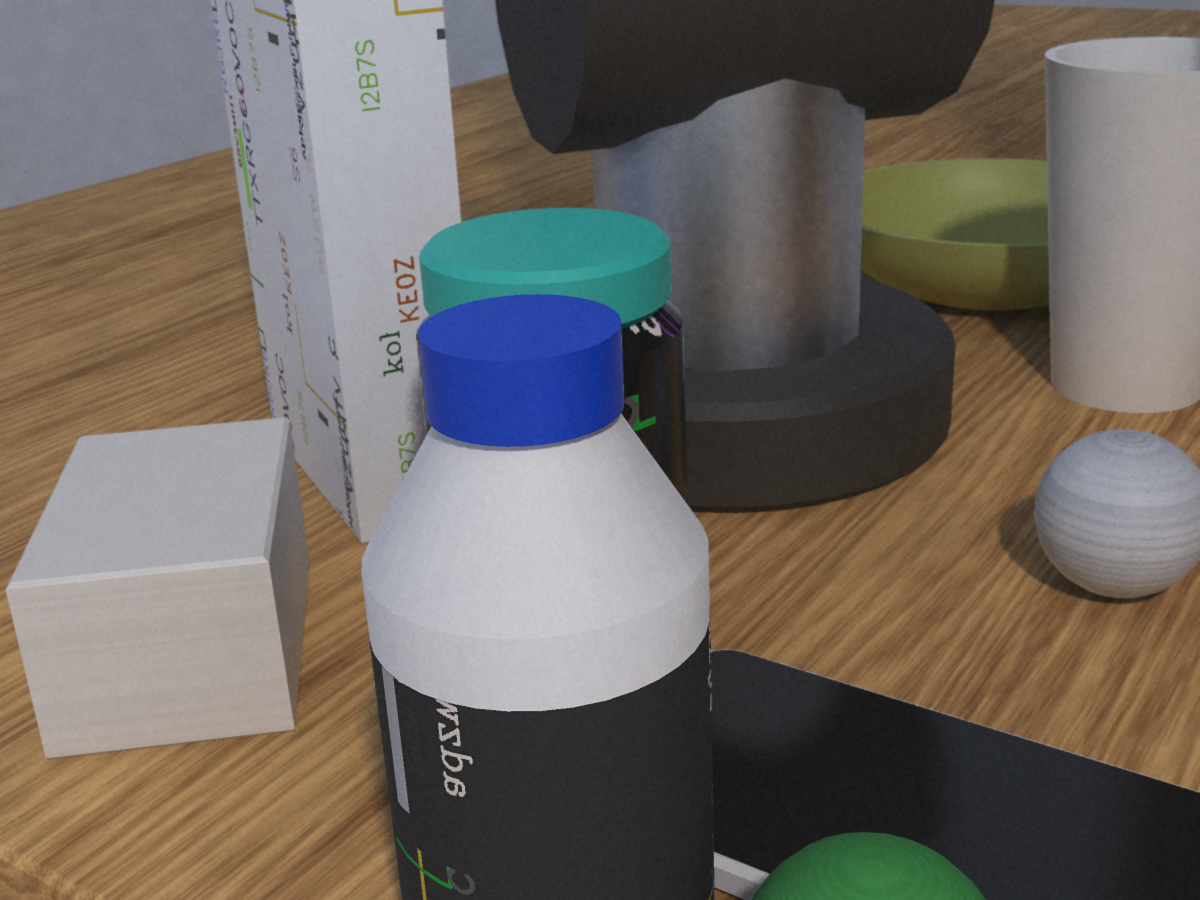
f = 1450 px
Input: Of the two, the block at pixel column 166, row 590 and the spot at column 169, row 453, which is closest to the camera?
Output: Closer: the block at pixel column 166, row 590
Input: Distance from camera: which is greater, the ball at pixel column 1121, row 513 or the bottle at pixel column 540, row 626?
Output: The ball is the more distant one.
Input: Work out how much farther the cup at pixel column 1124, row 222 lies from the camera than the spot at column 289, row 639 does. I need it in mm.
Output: 113 mm more distance.
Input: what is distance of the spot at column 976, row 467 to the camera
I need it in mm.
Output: About 448 mm.
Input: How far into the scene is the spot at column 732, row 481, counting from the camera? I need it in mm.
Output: I'd estimate 418 mm.
